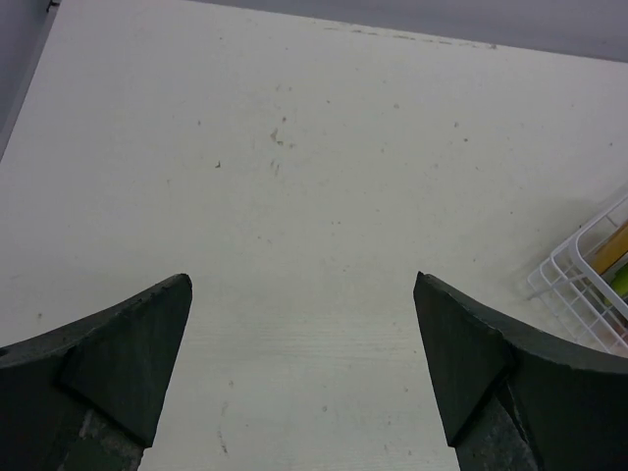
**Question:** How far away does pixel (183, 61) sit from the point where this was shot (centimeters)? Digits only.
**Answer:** 50.8

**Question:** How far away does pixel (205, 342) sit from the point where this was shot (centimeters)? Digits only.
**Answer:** 37.2

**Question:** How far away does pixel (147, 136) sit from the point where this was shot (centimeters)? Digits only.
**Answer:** 45.3

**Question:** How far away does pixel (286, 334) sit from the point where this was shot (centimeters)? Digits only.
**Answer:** 38.8

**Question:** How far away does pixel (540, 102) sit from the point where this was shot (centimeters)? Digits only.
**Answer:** 59.2

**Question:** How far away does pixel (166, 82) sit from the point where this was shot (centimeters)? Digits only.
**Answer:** 48.9

